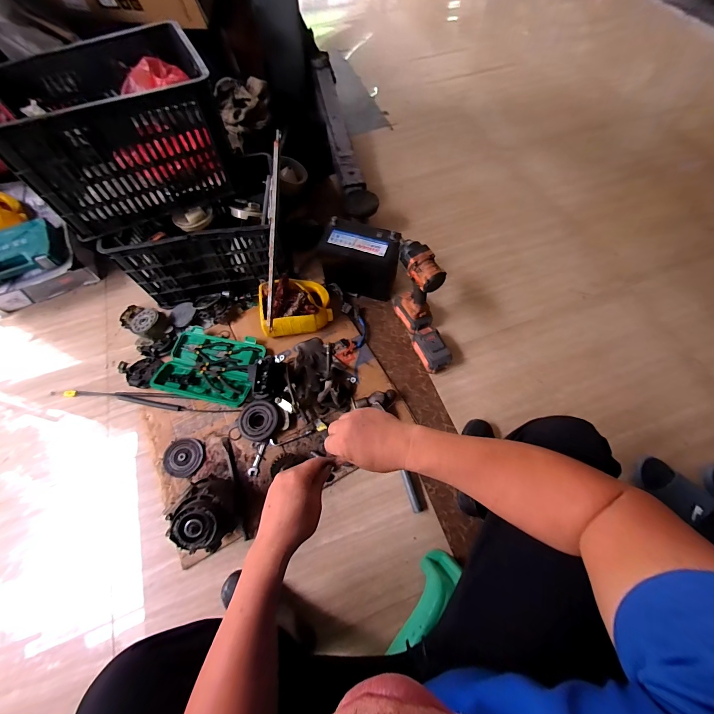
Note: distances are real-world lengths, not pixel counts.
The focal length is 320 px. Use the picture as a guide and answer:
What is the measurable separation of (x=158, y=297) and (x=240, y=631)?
3.484 ft

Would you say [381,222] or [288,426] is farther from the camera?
[381,222]

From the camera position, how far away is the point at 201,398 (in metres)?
0.956

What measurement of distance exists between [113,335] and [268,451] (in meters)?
0.713

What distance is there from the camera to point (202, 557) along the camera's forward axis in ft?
2.661

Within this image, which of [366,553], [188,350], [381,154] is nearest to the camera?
[366,553]

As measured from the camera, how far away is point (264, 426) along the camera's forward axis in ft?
2.918

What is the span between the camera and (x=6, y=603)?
34.57 inches

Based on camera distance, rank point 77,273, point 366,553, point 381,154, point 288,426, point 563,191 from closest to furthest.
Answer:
1. point 366,553
2. point 288,426
3. point 77,273
4. point 563,191
5. point 381,154

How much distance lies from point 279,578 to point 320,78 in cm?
190.5

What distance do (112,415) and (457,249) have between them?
4.263ft

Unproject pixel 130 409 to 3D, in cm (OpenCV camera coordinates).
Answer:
(-69.7, 16.1, 97.2)

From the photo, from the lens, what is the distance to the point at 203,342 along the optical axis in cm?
103.9

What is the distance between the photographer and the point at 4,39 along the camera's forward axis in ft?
3.729

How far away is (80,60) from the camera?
0.901 metres

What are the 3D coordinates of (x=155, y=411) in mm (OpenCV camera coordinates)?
(-605, 164, 951)

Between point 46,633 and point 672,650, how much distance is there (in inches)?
59.10

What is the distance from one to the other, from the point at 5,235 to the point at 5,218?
0.148 metres

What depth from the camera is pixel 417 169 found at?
1412 millimetres

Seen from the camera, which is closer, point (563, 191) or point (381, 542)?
point (381, 542)

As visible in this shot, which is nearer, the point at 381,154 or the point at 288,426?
the point at 288,426

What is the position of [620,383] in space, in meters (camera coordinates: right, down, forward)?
(0.805, 0.080, 0.965)

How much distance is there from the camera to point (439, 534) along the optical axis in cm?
82.1
